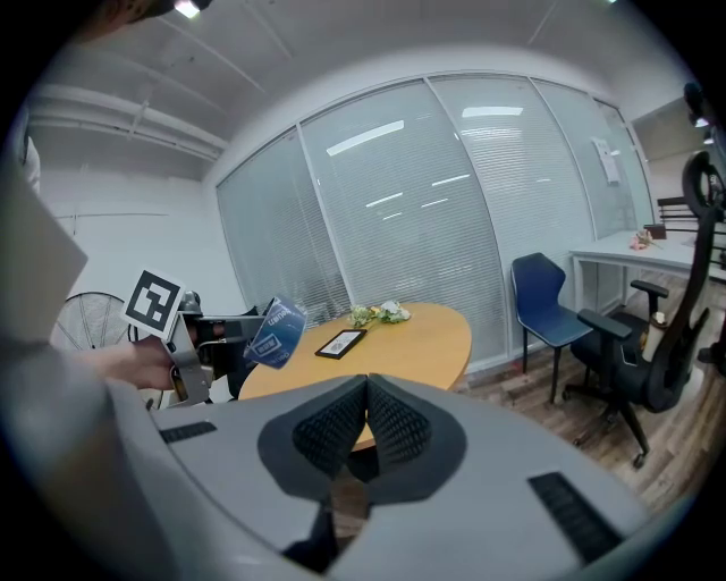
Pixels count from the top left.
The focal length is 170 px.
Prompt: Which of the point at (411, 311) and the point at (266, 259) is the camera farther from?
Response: point at (266, 259)

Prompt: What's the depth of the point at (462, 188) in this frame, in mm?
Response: 944

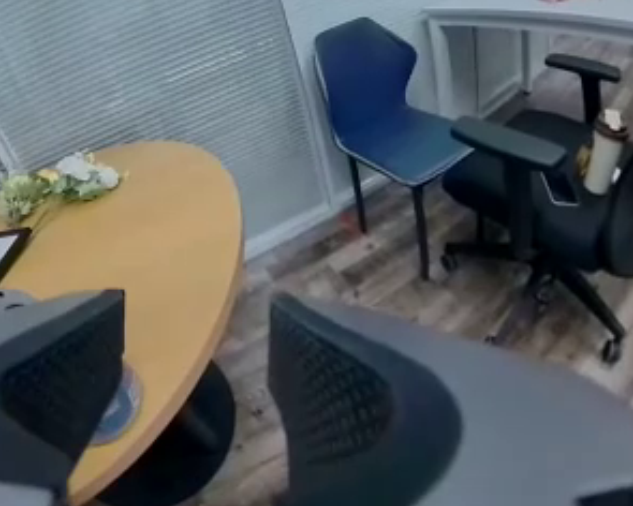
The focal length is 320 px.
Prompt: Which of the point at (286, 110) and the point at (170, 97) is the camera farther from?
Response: point at (286, 110)

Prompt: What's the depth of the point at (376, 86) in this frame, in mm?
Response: 1143

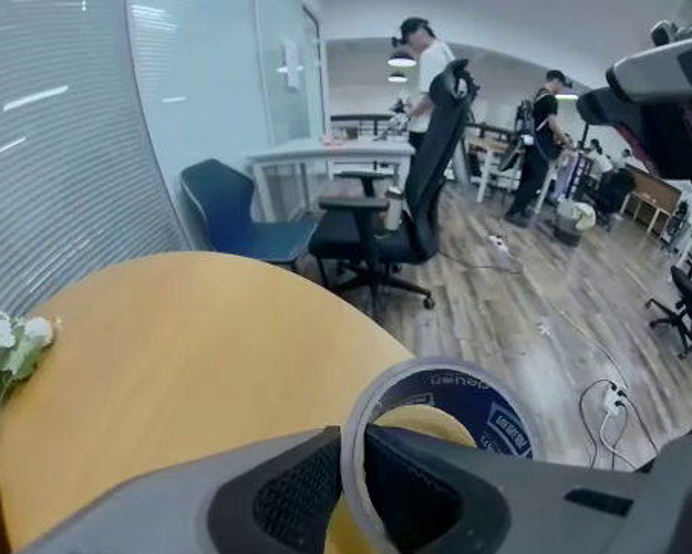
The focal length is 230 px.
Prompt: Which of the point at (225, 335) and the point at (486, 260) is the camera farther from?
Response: point at (486, 260)

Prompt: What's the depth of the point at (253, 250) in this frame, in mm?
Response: 1026

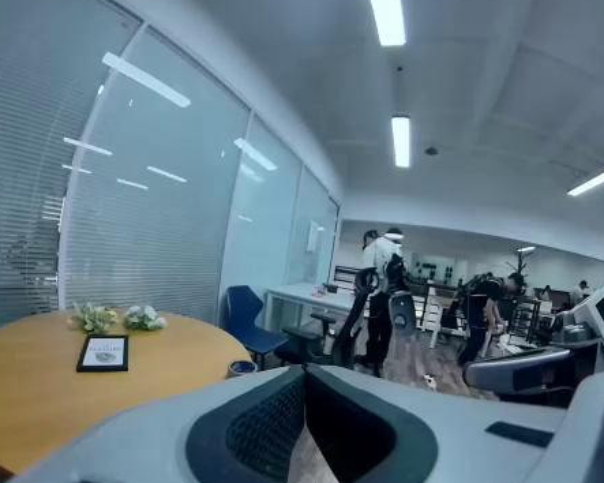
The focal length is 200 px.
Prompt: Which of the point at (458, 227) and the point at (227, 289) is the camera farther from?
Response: point at (458, 227)

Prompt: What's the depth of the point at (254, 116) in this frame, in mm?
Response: 1765

